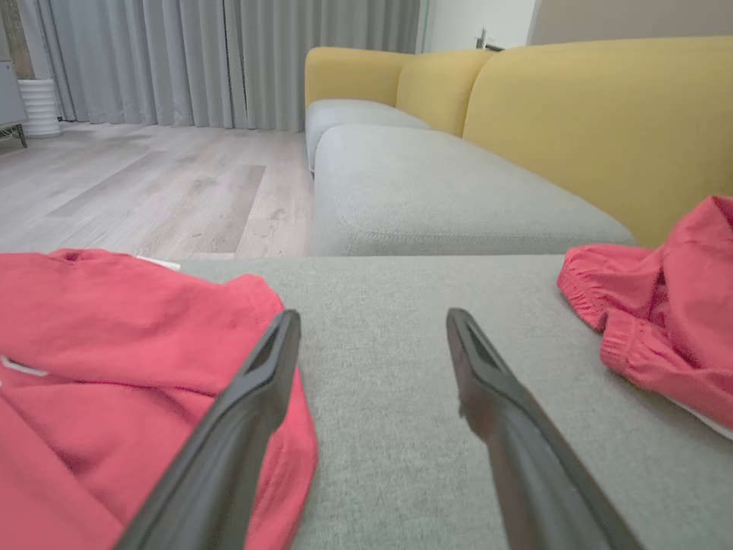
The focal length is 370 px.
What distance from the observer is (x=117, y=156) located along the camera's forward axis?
2.163m

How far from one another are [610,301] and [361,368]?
0.206 metres

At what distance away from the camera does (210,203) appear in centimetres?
158.6

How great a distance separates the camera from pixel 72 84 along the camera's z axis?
2.934 metres

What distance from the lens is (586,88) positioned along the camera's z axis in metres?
0.894

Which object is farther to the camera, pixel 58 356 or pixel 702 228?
pixel 702 228

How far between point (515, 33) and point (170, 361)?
2092 millimetres

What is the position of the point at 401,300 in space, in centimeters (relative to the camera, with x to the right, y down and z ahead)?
(2.9, 2.1, 30.8)

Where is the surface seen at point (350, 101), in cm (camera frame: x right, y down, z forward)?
(-9.2, -103.5, 228.3)

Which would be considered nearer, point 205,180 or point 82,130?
point 205,180

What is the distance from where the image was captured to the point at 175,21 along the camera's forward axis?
288.5cm

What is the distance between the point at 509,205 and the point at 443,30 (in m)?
2.484

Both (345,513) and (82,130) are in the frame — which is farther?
(82,130)

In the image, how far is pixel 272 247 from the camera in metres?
1.253

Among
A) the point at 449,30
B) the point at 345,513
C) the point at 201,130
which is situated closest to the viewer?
the point at 345,513

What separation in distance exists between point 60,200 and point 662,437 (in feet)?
6.364

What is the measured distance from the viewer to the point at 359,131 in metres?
1.269

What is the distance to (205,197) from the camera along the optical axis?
64.93 inches

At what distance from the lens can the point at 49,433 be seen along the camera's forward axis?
14.5 cm

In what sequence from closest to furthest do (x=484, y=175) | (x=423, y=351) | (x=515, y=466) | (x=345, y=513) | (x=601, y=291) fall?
(x=515, y=466)
(x=345, y=513)
(x=423, y=351)
(x=601, y=291)
(x=484, y=175)

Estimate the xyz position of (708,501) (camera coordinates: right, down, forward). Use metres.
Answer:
(0.168, 0.111, 0.168)

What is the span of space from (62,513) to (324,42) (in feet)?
11.898

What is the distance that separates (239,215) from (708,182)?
1.386 metres
